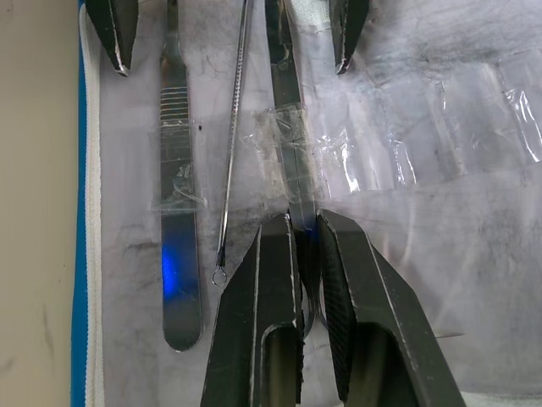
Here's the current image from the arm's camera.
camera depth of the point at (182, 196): 10.4 centimetres
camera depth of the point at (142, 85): 11.2 centimetres
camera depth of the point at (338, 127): 10.7 centimetres
